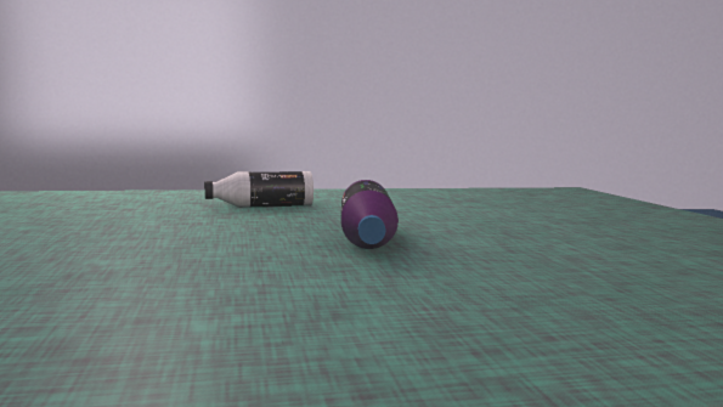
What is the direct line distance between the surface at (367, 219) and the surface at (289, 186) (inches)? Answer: Approximately 15.4 inches.
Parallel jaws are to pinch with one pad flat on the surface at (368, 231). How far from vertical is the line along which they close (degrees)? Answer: Approximately 90 degrees.
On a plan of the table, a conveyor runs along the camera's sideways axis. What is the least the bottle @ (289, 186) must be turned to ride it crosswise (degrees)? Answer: Approximately 74 degrees.
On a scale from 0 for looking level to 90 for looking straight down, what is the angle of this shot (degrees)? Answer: Approximately 8 degrees.
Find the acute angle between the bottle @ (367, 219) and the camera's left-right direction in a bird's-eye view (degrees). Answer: Approximately 88 degrees.
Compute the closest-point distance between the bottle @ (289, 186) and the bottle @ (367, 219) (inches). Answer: Approximately 7.3 inches.
